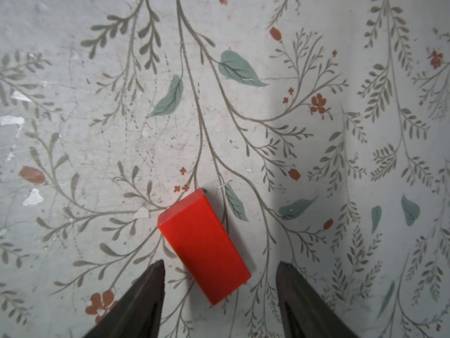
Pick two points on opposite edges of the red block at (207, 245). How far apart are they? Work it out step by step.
Physical span ≈ 2.9 cm
Edges: (182, 262), (227, 233)
Span in pixels = √((227 − 182)² + (262 − 233)²) = 54 px
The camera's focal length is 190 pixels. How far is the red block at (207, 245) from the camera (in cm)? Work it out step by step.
Distance from the camera = focal length × physical span / span in pixels = 190 × 2.9 / 54 = 10.2 cm
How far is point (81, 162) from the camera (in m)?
0.100
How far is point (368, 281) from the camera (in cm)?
16.8
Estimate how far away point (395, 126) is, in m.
0.150
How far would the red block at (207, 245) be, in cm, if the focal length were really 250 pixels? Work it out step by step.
Distance from the camera = focal length × physical span / span in pixels = 250 × 2.9 / 54 = 13.4 cm
